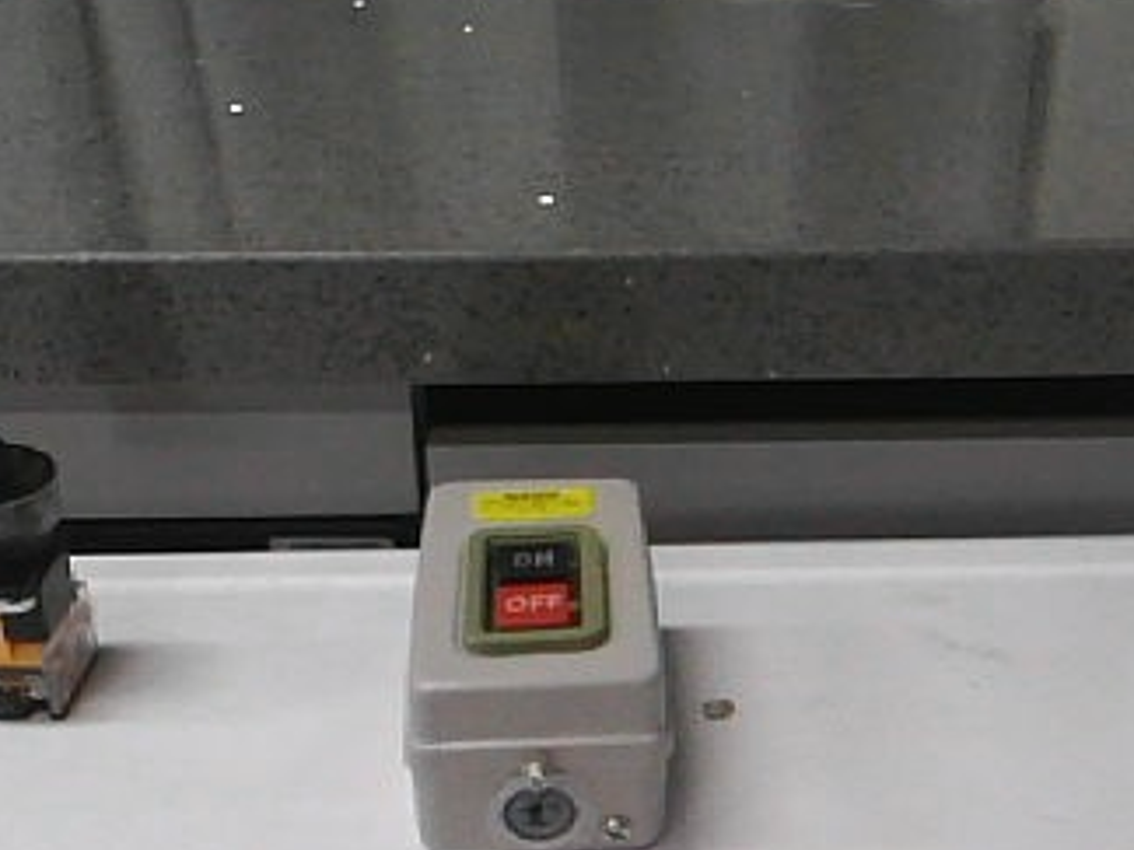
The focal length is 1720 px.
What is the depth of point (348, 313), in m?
0.481
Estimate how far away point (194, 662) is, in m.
0.470
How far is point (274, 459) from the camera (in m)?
0.522
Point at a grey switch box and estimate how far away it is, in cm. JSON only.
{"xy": [537, 666], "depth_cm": 37.6}
